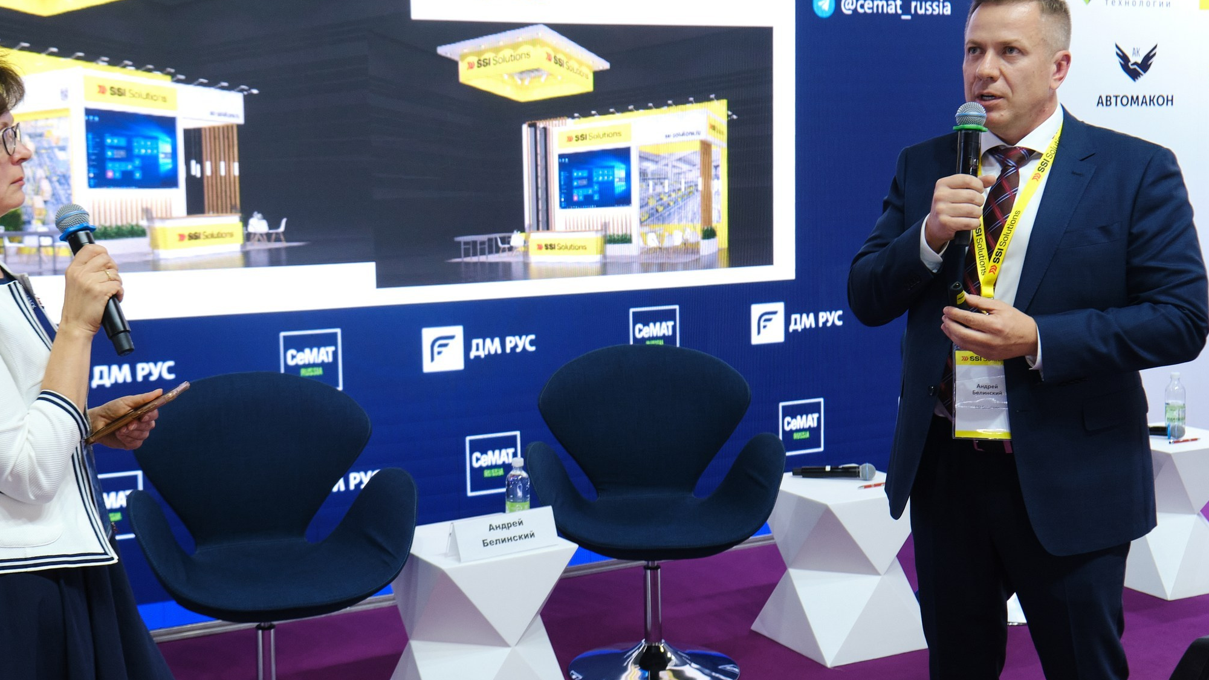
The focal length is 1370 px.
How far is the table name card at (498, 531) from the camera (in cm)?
356.6
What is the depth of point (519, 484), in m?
3.671
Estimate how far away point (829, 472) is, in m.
4.255
